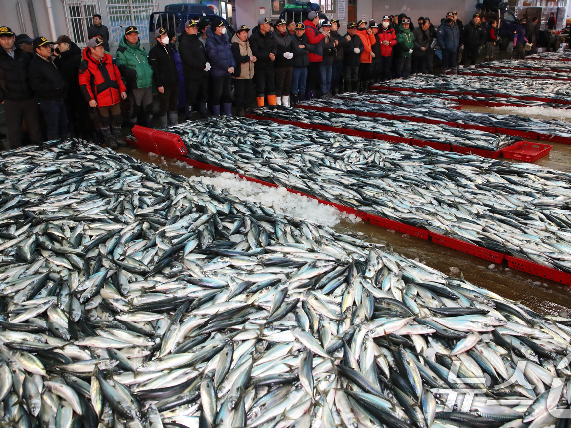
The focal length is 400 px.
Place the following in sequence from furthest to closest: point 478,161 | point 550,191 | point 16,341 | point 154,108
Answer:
point 154,108
point 478,161
point 550,191
point 16,341

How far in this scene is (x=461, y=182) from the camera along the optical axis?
479 cm

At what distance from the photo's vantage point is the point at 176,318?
101 inches

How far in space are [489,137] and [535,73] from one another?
31.5ft

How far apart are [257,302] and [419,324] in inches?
40.8

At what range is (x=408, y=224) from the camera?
419cm

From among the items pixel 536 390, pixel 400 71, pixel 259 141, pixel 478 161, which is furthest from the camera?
pixel 400 71

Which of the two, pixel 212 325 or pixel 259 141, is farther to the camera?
pixel 259 141

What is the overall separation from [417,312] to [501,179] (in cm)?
304

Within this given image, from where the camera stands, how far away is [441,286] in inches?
113

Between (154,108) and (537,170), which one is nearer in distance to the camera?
(537,170)

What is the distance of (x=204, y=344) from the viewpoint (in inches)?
93.8

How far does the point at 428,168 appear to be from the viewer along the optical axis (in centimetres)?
525

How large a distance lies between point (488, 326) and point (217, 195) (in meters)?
3.03

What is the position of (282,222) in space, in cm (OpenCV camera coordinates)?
(-3, 8, 386)

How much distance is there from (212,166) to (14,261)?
313 cm

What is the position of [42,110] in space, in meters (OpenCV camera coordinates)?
(-4.26, -1.82, 7.07)

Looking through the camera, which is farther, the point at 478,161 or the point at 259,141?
the point at 259,141

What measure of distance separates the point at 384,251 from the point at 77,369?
241cm

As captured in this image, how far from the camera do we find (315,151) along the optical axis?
19.8ft

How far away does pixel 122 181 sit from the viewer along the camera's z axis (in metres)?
4.89

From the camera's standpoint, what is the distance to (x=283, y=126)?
7520 mm

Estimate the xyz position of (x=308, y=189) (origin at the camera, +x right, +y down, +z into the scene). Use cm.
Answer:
(29, -30, 492)
